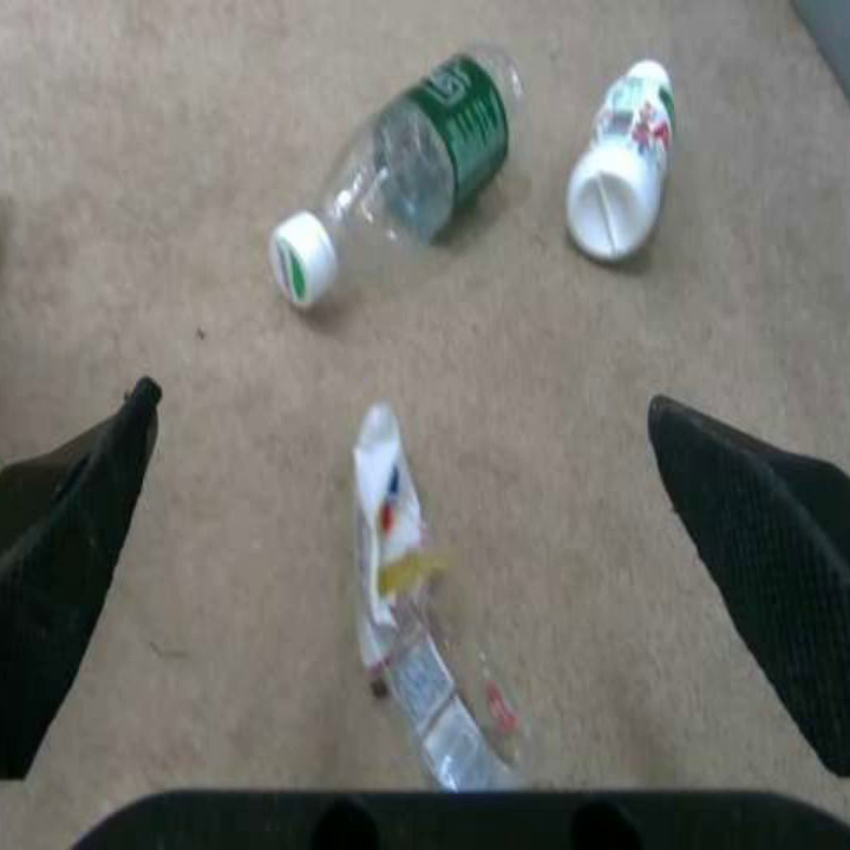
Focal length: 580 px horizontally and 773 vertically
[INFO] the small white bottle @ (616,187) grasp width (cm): 4
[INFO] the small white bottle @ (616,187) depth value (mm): 292
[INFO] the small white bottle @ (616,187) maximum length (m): 0.11
